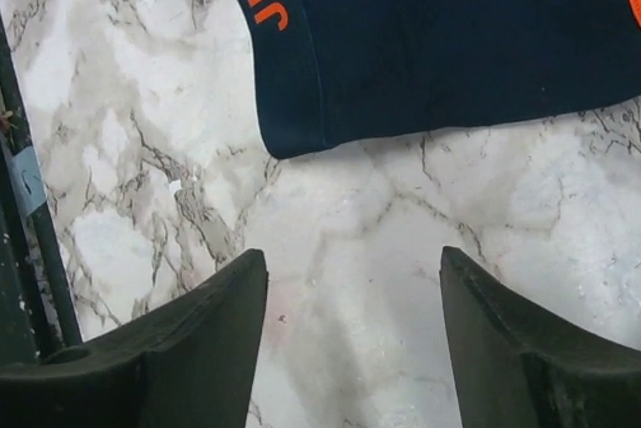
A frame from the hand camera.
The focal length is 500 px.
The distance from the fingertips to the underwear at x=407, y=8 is 4.6 in.
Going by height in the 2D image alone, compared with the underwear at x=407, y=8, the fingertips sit lower.
